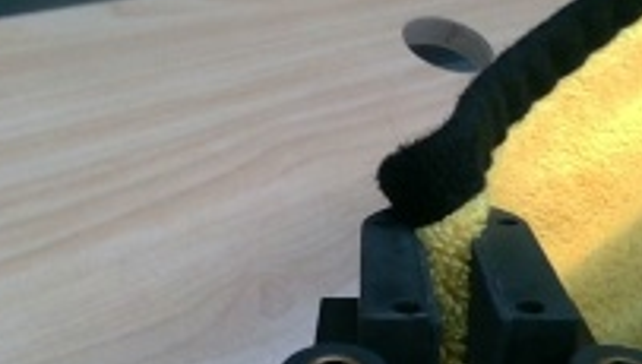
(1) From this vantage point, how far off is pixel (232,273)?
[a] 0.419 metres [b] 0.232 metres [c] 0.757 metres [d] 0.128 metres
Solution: b
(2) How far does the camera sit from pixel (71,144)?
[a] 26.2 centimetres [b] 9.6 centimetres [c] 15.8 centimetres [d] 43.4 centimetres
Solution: a
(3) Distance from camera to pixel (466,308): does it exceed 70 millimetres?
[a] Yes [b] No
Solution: a
